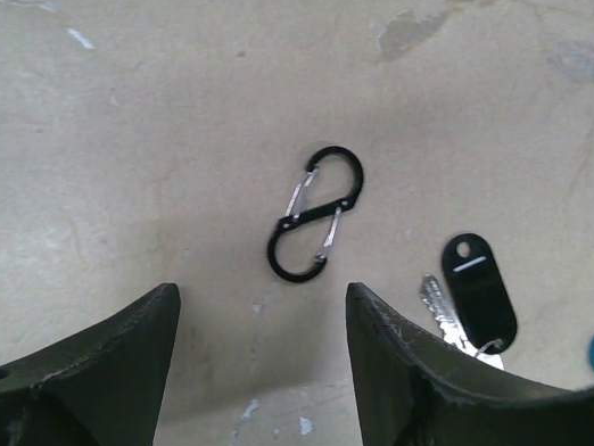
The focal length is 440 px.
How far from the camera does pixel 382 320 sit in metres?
0.108

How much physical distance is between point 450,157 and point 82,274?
141mm

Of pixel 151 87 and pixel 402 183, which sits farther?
pixel 402 183

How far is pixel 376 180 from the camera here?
0.550ft

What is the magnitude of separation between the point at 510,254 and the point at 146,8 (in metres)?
0.166

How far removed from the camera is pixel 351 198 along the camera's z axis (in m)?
0.165

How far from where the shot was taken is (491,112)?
0.583 feet

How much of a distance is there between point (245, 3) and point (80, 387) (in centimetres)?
13.5

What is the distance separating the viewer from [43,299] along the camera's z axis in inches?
5.64

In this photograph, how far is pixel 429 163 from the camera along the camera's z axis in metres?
0.172

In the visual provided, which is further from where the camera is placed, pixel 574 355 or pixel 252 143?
pixel 574 355

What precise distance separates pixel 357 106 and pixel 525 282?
0.100 m

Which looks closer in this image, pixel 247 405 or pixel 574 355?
pixel 247 405

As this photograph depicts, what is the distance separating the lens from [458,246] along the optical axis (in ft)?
0.571

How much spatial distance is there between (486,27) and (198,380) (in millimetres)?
174

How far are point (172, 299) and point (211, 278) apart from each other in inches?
0.75

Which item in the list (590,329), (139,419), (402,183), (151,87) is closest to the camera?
(139,419)

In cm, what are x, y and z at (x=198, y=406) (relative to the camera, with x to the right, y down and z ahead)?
(-3.5, 6.5, 15.5)

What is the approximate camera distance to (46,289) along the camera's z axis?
143 mm

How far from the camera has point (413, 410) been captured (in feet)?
0.245

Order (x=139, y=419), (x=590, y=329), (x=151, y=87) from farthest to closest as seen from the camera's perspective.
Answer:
(x=590, y=329) > (x=151, y=87) > (x=139, y=419)

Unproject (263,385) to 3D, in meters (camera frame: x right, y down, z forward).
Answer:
(-0.012, 0.059, 0.160)

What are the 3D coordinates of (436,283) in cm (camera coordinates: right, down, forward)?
(5.4, 2.3, 17.2)
